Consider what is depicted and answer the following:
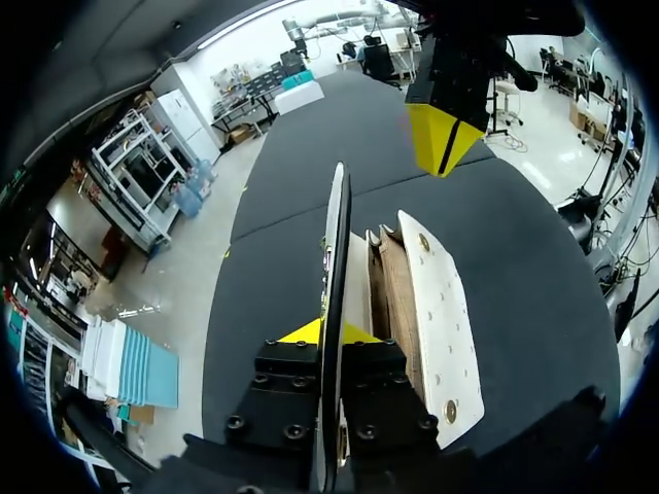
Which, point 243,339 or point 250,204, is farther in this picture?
point 250,204

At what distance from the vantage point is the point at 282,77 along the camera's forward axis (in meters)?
3.674

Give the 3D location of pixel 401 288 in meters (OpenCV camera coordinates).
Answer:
(0.055, 0.034, 0.160)

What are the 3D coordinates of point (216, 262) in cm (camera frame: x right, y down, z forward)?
(-106.4, 17.0, 186.7)

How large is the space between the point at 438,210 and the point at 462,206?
0.049m

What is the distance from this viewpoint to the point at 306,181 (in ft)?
1.808

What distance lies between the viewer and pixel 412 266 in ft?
0.518

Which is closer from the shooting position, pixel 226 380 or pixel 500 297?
pixel 500 297

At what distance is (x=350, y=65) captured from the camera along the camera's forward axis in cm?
362.9

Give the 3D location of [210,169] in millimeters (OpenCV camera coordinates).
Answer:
(-2059, -1315, 3225)

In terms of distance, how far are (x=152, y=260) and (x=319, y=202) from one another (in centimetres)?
340.3

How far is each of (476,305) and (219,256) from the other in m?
2.094

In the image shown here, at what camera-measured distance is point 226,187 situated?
2924 mm

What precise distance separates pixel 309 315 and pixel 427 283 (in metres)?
0.207

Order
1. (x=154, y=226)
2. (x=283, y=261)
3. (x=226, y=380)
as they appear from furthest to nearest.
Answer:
(x=154, y=226), (x=283, y=261), (x=226, y=380)

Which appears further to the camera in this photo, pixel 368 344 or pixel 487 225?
pixel 487 225

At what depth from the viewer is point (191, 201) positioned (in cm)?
265.3

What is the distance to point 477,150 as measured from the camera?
40.5cm

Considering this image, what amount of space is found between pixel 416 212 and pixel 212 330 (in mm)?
444

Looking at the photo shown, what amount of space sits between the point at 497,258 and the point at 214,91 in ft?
19.393

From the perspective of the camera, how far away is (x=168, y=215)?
2855 mm

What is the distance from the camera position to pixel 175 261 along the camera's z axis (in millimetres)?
2219

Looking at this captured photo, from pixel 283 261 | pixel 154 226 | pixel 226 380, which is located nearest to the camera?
pixel 226 380
